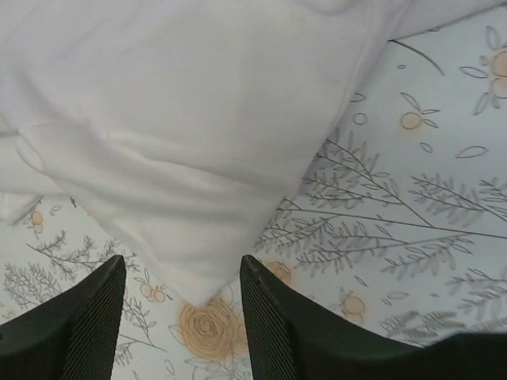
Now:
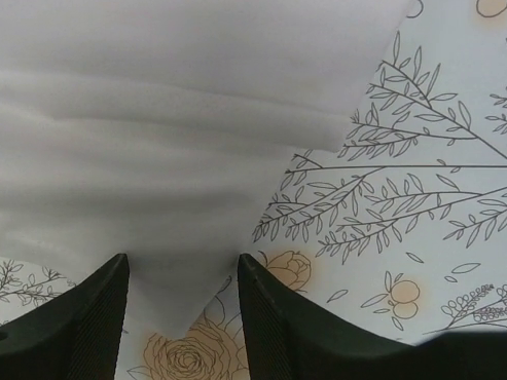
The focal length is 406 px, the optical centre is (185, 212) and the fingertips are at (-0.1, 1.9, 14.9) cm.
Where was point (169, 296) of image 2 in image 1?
[199, 279]
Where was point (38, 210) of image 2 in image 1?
[133, 211]
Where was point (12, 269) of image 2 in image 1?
[114, 245]
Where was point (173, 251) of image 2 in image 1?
[206, 250]
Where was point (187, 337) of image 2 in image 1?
[208, 310]
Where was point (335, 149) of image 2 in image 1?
[309, 198]
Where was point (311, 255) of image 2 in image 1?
[291, 267]
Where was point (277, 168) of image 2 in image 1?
[269, 205]
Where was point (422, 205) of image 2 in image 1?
[366, 245]
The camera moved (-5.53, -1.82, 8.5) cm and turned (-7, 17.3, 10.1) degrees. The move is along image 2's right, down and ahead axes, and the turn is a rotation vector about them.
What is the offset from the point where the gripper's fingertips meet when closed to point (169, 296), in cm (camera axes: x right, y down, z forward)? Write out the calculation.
Match in image 1: (199, 279)
Lens distortion: small
With the camera's turn undone = (199, 279) rotated by (7, -17.3, -10.1) degrees = (82, 237)
Parallax in x = 82 - 169 = -87 px
Pixels from centre = 82 - 185 = -103 px
Depth = (focal length × move right - pixels from centre × move ahead) / parallax = (406 × (-5.53) - (-103) × 8.5) / (-87) = (-2245.18 - (-875.5)) / (-87) = -1369.68 / (-87) = 15.7 cm
Right of the camera = (x - centre x) × depth / focal length = (169 - 185) × 15.7 / 406 = -0.6 cm
Down from the camera = (y - centre y) × depth / focal length = (296 - 212) × 15.7 / 406 = 3.2 cm
From the fingertips = (right, down, depth) - fingertips = (-0.6, 3.2, 15.7) - (-0.1, 1.9, 14.9) = (-0.5, 1.3, 0.8) cm
If I closed now, would that point be between the fingertips? maybe
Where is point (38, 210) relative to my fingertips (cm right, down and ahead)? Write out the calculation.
Match in image 1: (133, 211)
Lens distortion: small
With the camera's turn undone = (133, 211) rotated by (7, -17.3, -10.1) degrees = (-5, 180)
Parallax in x = -5 - 38 = -43 px
Pixels from centre = -5 - 185 = -190 px
Depth = (focal length × move right - pixels from centre × move ahead) / parallax = (406 × (-5.53) - (-190) × 8.5) / (-43) = (-2245.18 - (-1615)) / (-43) = -630.18 / (-43) = 14.7 cm
Right of the camera = (x - centre x) × depth / focal length = (38 - 185) × 14.7 / 406 = -5.3 cm
Down from the camera = (y - centre y) × depth / focal length = (210 - 212) × 14.7 / 406 = -0.1 cm
From the fingertips = (right, down, depth) - fingertips = (-5.3, -0.1, 14.7) - (-0.1, 1.9, 14.9) = (-5.2, -2.0, -0.2) cm
If I closed now, would that point be between the fingertips? no
